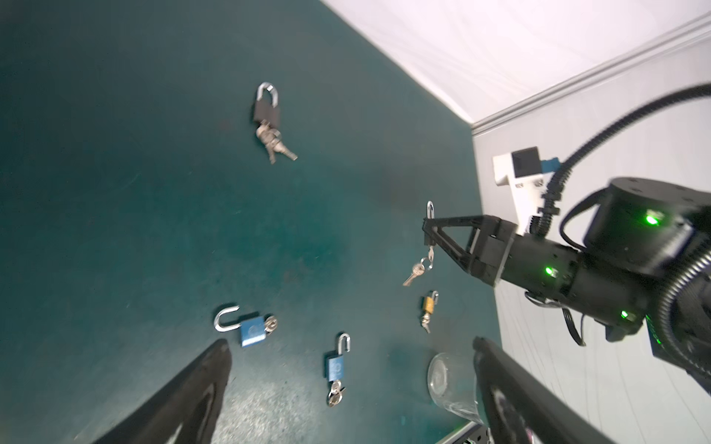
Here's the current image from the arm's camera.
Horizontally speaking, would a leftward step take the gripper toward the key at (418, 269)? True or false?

false

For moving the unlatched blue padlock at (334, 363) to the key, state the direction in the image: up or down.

up

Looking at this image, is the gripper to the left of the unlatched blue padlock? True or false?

false

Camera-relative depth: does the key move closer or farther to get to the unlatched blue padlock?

closer

